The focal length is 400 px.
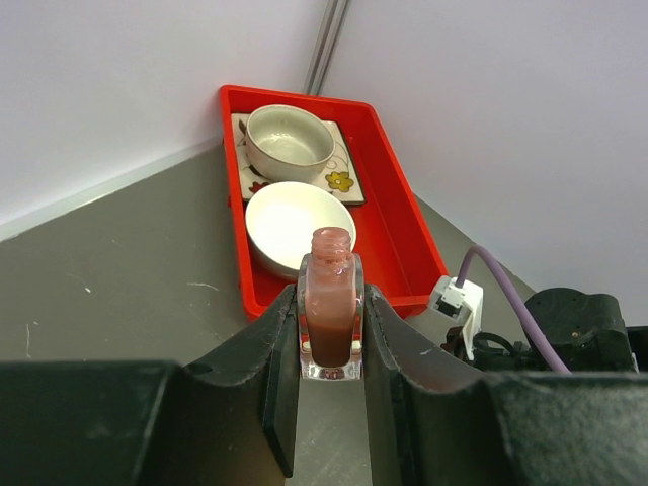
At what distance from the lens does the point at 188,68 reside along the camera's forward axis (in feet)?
1.917

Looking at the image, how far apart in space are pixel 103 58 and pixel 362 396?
52.8 centimetres

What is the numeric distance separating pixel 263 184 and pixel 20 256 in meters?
0.331

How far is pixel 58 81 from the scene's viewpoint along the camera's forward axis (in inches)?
17.72

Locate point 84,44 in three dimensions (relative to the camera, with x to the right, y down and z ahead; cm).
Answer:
(-27.9, -22.8, 44.6)

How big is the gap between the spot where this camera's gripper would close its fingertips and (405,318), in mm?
470

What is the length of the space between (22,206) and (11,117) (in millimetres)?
127

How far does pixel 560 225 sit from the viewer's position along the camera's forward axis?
2.217 ft

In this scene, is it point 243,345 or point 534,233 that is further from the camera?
point 534,233

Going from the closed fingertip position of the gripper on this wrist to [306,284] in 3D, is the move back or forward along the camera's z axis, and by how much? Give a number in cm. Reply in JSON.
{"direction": "back", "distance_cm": 3.0}

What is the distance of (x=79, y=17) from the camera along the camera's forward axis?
0.424 metres

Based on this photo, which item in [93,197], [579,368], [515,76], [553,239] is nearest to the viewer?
[579,368]

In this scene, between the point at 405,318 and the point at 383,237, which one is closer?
the point at 405,318

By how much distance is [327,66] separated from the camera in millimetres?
816

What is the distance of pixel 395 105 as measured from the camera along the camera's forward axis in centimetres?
76.6

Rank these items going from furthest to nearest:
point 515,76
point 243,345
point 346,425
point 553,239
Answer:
point 553,239 → point 515,76 → point 346,425 → point 243,345

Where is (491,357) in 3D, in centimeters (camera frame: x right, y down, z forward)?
(15.8, 11.1, 38.3)

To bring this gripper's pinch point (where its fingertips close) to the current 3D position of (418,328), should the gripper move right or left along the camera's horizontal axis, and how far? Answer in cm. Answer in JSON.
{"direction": "right", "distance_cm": 13.3}

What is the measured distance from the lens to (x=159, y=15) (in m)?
0.493

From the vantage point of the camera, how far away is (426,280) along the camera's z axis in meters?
0.590

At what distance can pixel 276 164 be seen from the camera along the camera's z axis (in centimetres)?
60.2

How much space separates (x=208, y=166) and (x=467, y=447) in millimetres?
674

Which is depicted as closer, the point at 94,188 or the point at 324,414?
the point at 324,414

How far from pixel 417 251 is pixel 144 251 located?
39.6 cm

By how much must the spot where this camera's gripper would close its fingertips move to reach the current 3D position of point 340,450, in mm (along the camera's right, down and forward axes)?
(13, 222, 311)

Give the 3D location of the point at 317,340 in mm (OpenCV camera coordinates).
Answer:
(-4, 29, 120)

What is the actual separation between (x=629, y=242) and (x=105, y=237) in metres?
0.785
